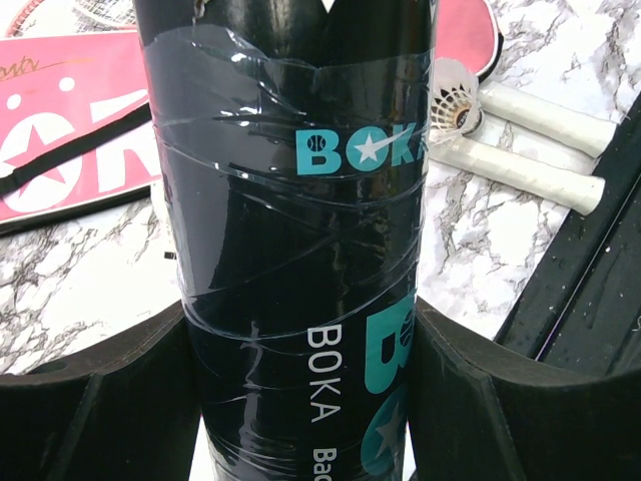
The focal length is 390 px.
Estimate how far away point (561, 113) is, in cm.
32.6
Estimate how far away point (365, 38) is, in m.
0.069
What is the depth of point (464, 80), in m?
0.296
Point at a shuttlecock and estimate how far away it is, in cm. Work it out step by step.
Location: (457, 114)
Opposite edges: (455, 137), (460, 62)
Apparent span = √((460 − 455)² + (137 − 62)²) = 75 px
Real span ≈ 6.2 cm
Distance from the camera = focal length × real span ÷ apparent span = 390 × 6.2 ÷ 75 = 32.2 cm
